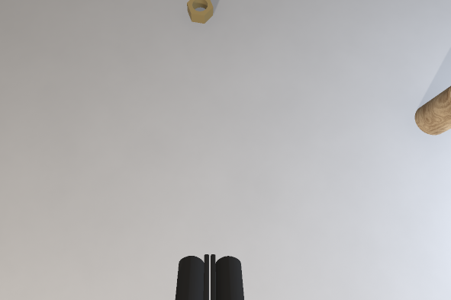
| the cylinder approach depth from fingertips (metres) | 0.203 |
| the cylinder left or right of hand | right |
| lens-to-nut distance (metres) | 0.374 |
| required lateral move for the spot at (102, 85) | left |
